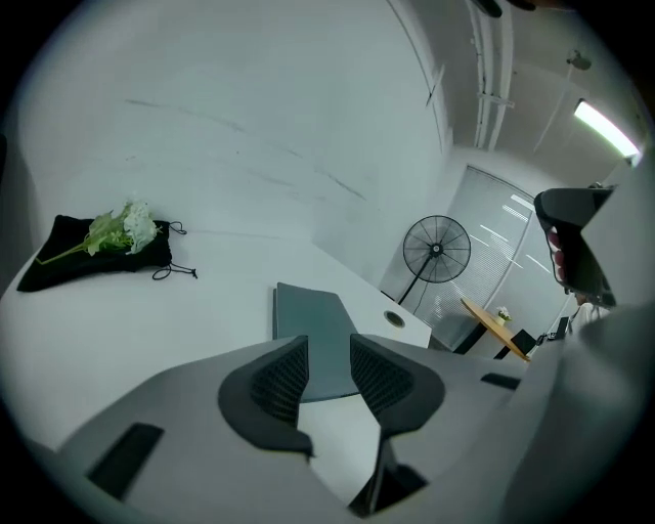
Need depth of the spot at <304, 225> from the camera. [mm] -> 655 millimeters.
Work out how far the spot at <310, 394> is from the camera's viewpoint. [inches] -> 5.7 inches.
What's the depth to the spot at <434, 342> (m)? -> 1.812 meters.
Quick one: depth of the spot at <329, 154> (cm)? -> 54.0 centimeters.
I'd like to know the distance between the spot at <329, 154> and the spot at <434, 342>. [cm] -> 253.1 centimeters.
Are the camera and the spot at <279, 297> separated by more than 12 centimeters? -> Yes.
